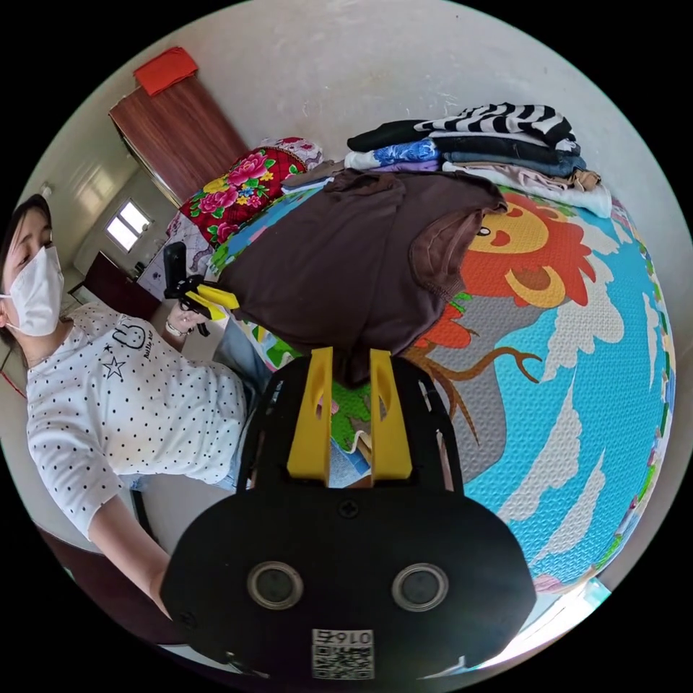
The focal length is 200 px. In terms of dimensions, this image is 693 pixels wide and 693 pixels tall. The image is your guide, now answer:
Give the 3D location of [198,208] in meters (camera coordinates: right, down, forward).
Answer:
(-1.003, -0.978, 0.925)

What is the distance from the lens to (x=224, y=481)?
1.684 feet

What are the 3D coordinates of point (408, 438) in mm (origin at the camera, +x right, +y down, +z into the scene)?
(22, 31, 70)

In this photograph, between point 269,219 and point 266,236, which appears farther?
point 269,219

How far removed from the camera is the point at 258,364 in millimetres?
828

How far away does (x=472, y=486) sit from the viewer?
0.153 m

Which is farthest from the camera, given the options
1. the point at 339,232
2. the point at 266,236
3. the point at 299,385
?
the point at 266,236

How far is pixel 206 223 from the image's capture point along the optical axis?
0.902m

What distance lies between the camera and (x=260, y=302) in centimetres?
44.5

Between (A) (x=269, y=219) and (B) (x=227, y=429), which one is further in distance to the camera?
(A) (x=269, y=219)

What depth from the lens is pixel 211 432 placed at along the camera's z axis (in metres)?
0.479

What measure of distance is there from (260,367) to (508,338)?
86.3 cm

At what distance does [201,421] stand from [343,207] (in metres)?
0.744

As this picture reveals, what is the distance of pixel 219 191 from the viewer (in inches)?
37.72

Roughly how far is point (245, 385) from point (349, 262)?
1.945 ft

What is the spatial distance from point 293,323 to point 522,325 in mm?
357

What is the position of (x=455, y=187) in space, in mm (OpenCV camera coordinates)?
(296, -463, 403)

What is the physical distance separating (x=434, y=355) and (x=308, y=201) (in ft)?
2.971

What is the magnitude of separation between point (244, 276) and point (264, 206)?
2.710 ft

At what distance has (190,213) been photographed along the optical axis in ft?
3.037

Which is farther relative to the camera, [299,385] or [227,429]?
[227,429]

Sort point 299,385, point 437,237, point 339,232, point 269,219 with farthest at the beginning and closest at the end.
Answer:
point 269,219
point 339,232
point 437,237
point 299,385

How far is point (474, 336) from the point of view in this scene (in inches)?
8.76
